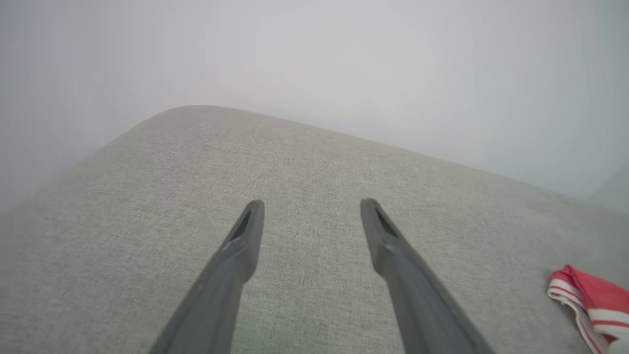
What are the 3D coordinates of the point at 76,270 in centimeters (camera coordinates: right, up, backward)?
(-16.7, -6.6, -16.3)

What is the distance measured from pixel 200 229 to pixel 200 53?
1.493 ft

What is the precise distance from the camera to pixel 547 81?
47.7cm

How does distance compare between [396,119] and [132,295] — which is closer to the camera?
[132,295]

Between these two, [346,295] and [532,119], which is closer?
[346,295]

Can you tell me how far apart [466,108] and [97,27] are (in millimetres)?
818

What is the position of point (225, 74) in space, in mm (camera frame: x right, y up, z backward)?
(-199, 228, -527)

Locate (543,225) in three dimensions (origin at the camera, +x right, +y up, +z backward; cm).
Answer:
(28.3, -6.1, -29.3)

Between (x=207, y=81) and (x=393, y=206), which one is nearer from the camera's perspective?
(x=393, y=206)

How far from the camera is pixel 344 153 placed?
0.34m

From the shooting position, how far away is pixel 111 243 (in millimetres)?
183

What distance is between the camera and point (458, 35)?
0.45 meters

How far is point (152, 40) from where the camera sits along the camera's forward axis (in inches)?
19.25

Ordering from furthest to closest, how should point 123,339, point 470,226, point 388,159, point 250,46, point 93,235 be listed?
point 250,46, point 388,159, point 470,226, point 93,235, point 123,339

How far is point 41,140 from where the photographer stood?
593 millimetres

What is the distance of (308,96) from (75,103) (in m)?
0.59

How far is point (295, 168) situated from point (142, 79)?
19.49 inches

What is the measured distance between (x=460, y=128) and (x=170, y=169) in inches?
23.28

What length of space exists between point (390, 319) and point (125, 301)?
177 mm

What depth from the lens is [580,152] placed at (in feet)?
1.86

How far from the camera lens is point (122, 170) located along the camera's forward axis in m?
0.25

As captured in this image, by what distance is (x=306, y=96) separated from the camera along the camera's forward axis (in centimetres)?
54.4

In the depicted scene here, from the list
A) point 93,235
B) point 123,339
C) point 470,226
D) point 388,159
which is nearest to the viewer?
point 123,339
